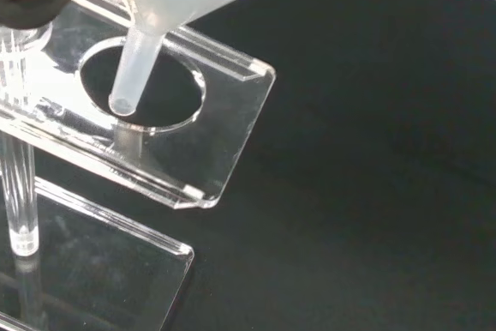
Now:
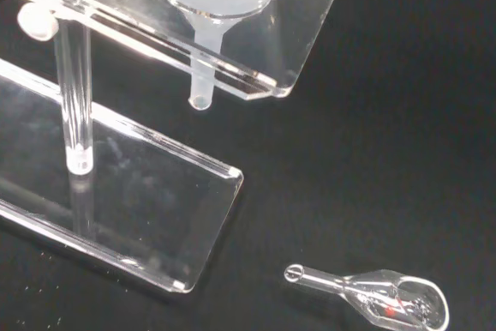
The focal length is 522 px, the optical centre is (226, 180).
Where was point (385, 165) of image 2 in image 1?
[335, 237]
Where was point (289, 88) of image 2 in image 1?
[215, 200]
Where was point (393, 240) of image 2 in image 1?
[344, 315]
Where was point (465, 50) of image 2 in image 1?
[411, 122]
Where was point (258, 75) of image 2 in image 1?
[185, 188]
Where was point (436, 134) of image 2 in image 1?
[384, 205]
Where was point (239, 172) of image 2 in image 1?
[190, 249]
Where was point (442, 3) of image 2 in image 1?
[388, 76]
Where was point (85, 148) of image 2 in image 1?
[30, 230]
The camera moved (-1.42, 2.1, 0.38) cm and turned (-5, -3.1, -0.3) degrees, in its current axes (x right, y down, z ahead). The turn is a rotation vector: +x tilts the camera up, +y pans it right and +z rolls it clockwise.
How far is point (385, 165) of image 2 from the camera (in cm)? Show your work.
Match in image 1: (335, 237)
Lens distortion: small
With the camera's turn undone = (335, 237) rotated by (5, 3.1, 0.3) degrees = (364, 192)
Shift in y = 192 - 165 = 27 px
Pixels from centre = 192 - 180 = 12 px
Depth = (focal length * move down - pixels from centre * move ahead) / shift = (522 * 2.1 - 12 * 0.38) / 27 = (1096.2 - 4.56) / 27 = 1091.64 / 27 = 40.4 cm
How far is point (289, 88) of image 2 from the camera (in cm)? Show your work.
Match in image 1: (215, 200)
Lens distortion: small
With the camera's turn undone = (215, 200) rotated by (5, 3.1, 0.3) degrees = (243, 154)
Shift in y = 154 - 88 = 66 px
Pixels from centre = 154 - 180 = -26 px
Depth = (focal length * move down - pixels from centre * move ahead) / shift = (522 * 2.1 - (-26) * 0.38) / 66 = (1096.2 - (-9.88)) / 66 = 1106.08 / 66 = 16.8 cm
